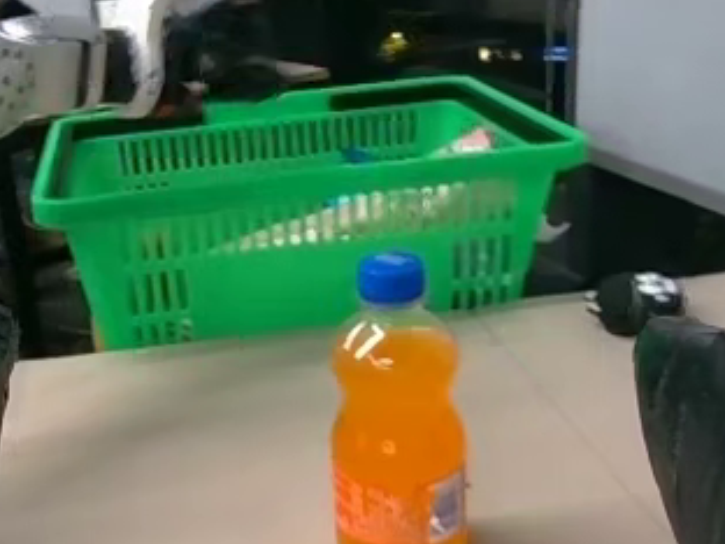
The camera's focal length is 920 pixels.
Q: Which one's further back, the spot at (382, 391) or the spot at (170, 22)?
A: the spot at (170, 22)
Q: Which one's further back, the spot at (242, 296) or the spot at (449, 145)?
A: the spot at (449, 145)
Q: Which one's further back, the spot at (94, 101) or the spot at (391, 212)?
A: the spot at (391, 212)
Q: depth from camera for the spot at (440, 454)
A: roughly 38.7 cm
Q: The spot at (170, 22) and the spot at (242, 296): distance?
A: roughly 20.0 cm
